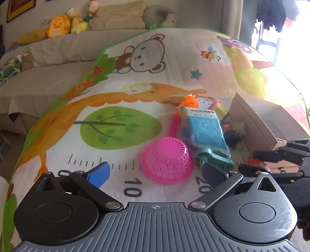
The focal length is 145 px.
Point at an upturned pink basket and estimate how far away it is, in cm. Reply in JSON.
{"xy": [166, 161], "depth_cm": 19.2}
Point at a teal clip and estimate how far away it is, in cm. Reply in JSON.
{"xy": [213, 159], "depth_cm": 20.1}
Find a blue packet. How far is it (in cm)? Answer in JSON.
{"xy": [205, 131], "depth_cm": 22.6}
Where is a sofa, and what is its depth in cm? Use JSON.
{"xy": [58, 64], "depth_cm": 103.4}
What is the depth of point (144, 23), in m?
0.965
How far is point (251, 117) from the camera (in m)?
0.260
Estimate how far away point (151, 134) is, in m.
0.270
